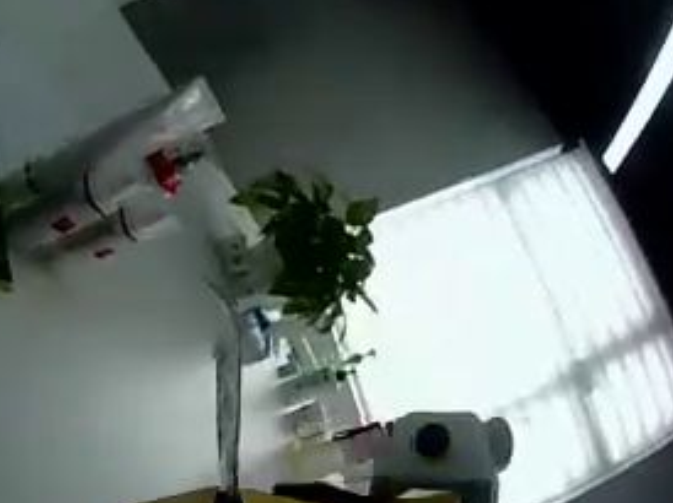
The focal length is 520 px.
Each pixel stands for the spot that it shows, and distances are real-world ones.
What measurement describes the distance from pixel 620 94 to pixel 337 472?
2.498 meters

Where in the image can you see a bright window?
(531, 307)

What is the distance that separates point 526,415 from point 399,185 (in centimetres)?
136.0

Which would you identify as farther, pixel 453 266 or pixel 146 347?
pixel 453 266

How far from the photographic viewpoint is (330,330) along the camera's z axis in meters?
1.195

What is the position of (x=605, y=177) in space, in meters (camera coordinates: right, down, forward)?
(1.584, -0.412, 2.709)

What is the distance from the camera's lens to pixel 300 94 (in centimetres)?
292.3

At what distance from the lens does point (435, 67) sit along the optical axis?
295.7 centimetres

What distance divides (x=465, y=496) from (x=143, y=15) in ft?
11.956

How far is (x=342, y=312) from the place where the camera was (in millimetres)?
1205

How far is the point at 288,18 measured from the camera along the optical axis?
3.089 meters

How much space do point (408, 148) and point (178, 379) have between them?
2.404m

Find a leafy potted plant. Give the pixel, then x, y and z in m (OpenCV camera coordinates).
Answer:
[310,246], at (-0.057, -0.010, 1.145)

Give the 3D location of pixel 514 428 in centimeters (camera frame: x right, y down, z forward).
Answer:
(91.5, 85.1, 237.4)

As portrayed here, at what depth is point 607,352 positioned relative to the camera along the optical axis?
8.021 feet

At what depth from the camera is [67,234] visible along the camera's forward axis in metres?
0.372

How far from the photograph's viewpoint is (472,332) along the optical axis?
99.58 inches

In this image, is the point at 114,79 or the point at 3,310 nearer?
the point at 3,310

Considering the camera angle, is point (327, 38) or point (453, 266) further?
point (327, 38)
